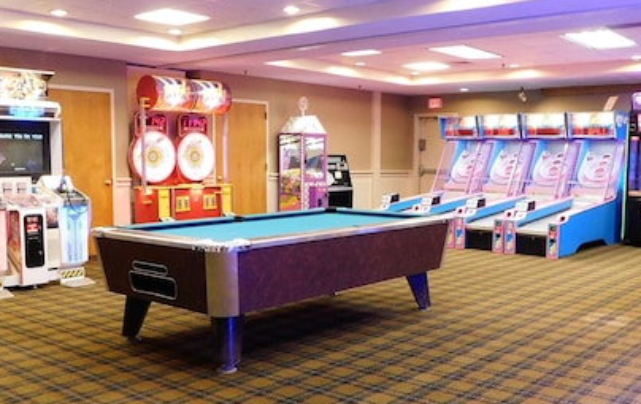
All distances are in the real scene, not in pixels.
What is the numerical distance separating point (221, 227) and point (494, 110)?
879cm

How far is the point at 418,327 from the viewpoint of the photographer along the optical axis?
4.96 m

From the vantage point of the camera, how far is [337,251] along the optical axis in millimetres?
4439

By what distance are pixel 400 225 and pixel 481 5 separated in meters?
2.09

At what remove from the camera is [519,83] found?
11146 millimetres

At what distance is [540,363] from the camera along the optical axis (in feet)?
13.5

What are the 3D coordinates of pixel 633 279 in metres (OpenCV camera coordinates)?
(3.38, 0.84, 6.79)

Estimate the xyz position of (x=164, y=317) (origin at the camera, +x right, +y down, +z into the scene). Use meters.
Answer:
(-1.29, 0.95, 5.27)

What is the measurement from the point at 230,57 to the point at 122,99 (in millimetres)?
1609

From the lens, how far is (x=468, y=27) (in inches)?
244

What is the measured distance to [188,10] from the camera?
6.27 meters

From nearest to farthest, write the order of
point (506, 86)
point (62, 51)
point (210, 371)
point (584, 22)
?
point (210, 371)
point (584, 22)
point (62, 51)
point (506, 86)

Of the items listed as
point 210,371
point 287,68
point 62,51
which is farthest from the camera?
point 287,68

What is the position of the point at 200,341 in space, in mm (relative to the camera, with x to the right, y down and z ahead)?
(-867, 1007, 4643)

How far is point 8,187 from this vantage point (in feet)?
21.0

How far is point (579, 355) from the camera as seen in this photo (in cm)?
428

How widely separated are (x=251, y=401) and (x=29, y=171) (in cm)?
442

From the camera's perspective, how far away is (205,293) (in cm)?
382

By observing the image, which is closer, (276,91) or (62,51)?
(62,51)

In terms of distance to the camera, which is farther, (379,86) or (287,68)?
(379,86)

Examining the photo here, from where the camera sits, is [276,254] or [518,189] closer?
[276,254]

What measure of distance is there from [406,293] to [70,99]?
4944 mm

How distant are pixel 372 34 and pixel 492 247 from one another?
12.0 ft
